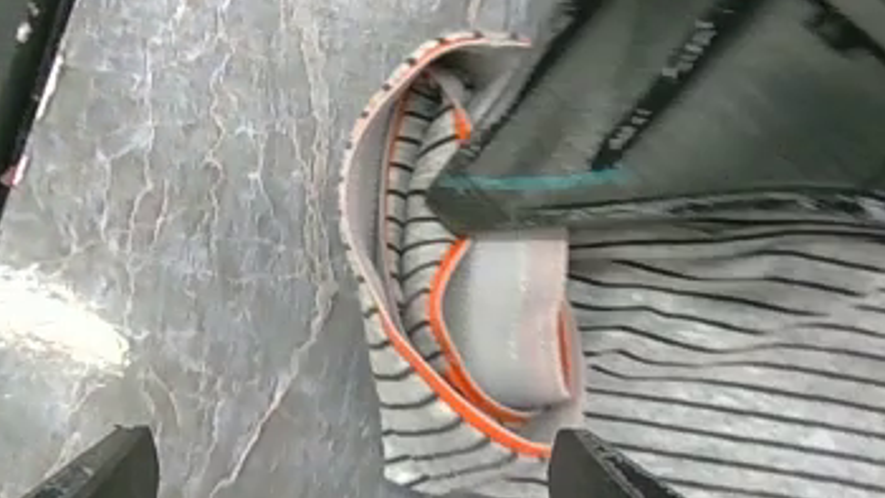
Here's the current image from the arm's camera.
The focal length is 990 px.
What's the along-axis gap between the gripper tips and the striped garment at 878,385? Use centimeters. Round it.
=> 6cm
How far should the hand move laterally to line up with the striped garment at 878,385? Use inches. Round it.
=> Right 5in
